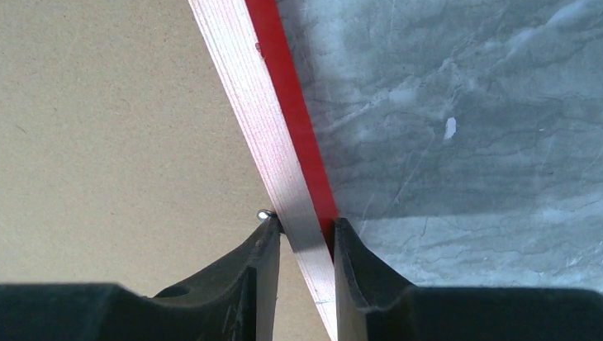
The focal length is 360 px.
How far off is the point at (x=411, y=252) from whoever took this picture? 0.156 meters
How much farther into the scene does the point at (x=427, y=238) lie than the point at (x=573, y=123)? 0.043 meters
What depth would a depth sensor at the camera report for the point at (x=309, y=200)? 0.139 meters
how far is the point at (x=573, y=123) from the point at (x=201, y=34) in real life 0.122 meters
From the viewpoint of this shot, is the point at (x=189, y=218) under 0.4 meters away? yes
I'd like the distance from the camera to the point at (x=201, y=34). 0.121 meters
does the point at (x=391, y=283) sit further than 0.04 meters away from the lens yes
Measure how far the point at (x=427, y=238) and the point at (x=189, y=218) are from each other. 0.114 meters
